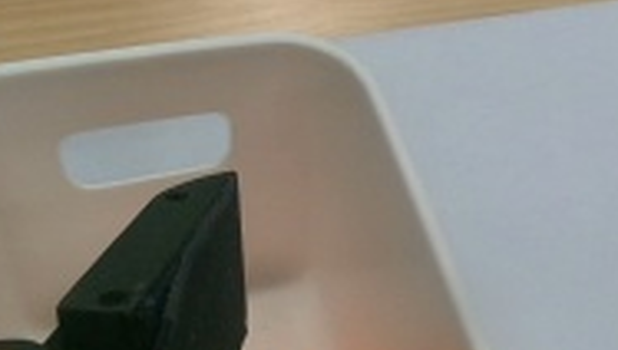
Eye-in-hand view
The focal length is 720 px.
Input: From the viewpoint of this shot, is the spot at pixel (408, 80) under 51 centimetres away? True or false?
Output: true
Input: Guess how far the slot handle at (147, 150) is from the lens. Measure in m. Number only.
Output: 0.270
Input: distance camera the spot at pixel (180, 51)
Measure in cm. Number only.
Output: 16.3
